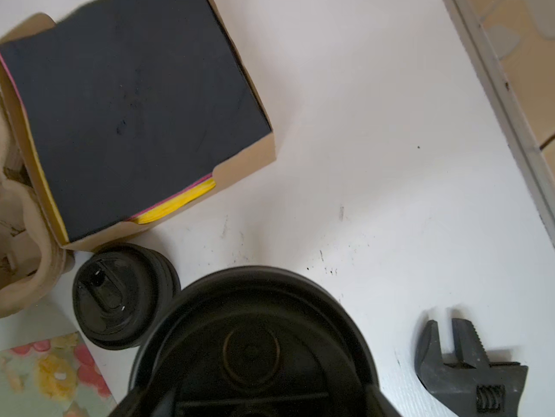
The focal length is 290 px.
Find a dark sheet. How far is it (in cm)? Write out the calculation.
Pixel: (135, 104)
Edges: (35, 145), (232, 49)
Size in pixels = sqrt((232 - 35)^2 + (145 - 49)^2) = 219 px
Physical size: about 20.1 cm
Distance from the camera = focal length * physical size / size in pixels = 290 * 20.1 / 219 = 26.6 cm
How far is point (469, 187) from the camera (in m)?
0.28
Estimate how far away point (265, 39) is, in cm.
31.9
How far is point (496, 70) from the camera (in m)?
0.31
